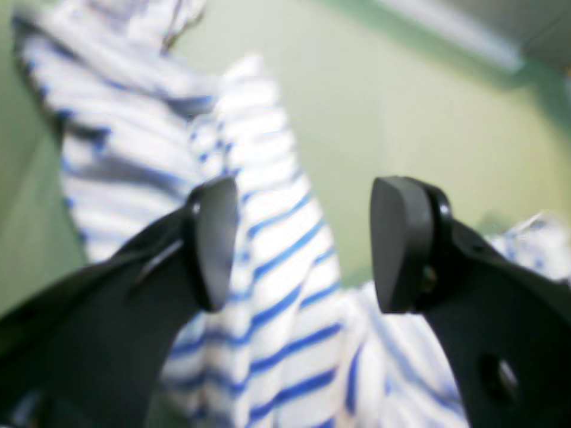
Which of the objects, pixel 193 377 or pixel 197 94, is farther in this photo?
pixel 197 94

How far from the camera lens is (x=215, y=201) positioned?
100 millimetres

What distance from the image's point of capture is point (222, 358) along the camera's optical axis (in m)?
0.158

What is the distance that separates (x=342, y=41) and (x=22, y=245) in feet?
0.980

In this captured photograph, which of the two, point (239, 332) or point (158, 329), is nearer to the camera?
point (158, 329)

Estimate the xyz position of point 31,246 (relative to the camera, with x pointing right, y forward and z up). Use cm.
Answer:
(-12.4, 16.6, -1.6)

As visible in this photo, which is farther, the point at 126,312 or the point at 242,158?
the point at 242,158

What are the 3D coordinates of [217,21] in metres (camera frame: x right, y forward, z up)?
(-0.054, 0.267, 0.156)

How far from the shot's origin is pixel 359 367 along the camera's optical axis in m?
0.179

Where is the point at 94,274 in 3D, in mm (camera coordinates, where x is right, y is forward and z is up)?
(-38, 67, -12)

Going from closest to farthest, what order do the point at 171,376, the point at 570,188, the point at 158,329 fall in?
the point at 158,329
the point at 171,376
the point at 570,188

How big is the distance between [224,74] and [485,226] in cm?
25.9

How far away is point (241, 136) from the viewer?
0.730 ft

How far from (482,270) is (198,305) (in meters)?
0.077

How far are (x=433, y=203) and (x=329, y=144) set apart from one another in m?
0.178

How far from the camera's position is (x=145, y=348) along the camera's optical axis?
0.248 feet

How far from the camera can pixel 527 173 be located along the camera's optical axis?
0.342 meters

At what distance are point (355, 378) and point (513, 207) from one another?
252mm

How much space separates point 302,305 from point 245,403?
0.181 feet

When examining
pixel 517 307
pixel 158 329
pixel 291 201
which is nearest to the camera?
pixel 517 307

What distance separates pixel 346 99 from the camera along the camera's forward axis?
282 millimetres

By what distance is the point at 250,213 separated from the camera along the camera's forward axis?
19.6 cm

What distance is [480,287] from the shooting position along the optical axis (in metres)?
0.070
